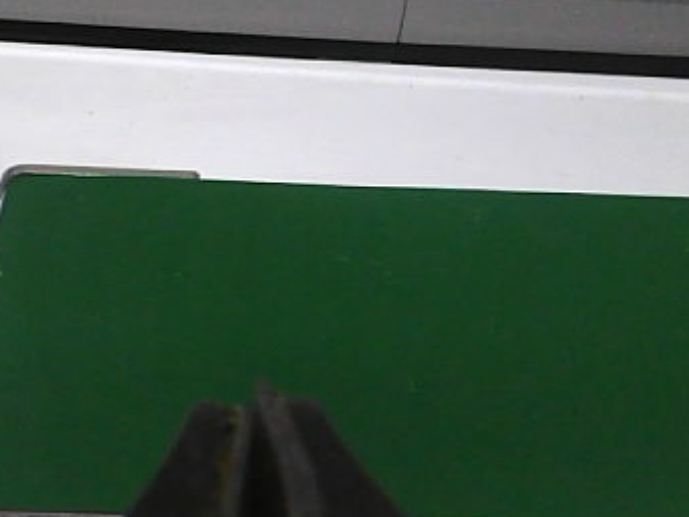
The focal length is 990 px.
Input: quick q: pixel (434,396) farther from cam than pixel (108,29)?
(A) Yes
(B) No
Output: (B) No
Input: quick q: pixel (400,63) farther from cam than pixel (319,331)?
(A) No
(B) Yes
Output: (B) Yes
Input: quick q: pixel (473,384) farther from cam than pixel (187,430)?
(A) No
(B) Yes
Output: (B) Yes
Input: Give me the range from the camera to pixel (122,333).
(A) 16.6 cm
(B) 8.0 cm
(C) 3.9 cm
(D) 34.2 cm
Output: (D) 34.2 cm
